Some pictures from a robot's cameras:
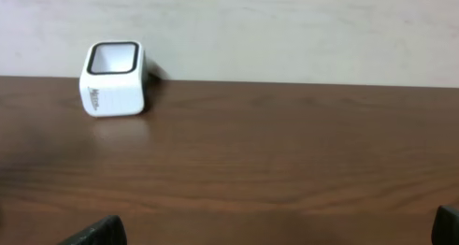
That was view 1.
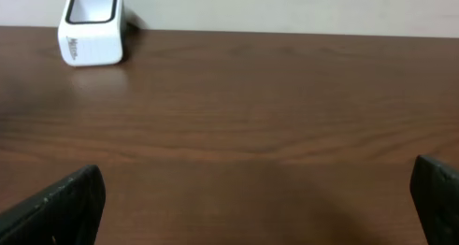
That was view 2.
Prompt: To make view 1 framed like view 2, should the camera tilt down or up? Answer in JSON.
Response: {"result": "down"}

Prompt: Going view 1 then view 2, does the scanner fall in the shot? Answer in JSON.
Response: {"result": "no"}

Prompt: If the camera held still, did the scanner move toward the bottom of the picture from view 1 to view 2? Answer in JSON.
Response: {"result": "no"}

